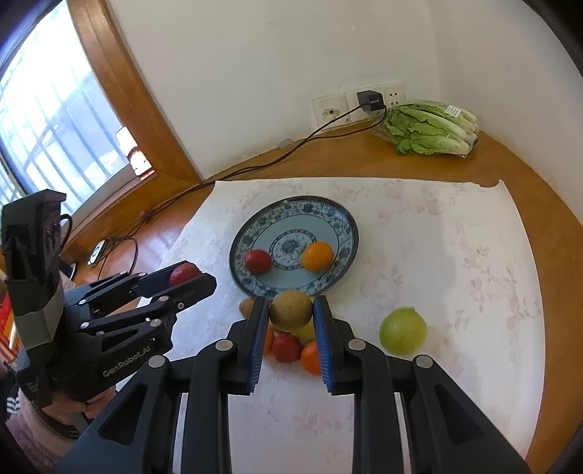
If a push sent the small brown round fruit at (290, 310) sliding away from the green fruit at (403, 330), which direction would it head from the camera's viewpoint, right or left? left
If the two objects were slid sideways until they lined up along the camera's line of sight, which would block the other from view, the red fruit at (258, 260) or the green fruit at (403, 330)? the green fruit
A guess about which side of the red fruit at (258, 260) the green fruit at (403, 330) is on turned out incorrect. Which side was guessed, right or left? left
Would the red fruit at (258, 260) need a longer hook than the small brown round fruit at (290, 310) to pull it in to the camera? yes
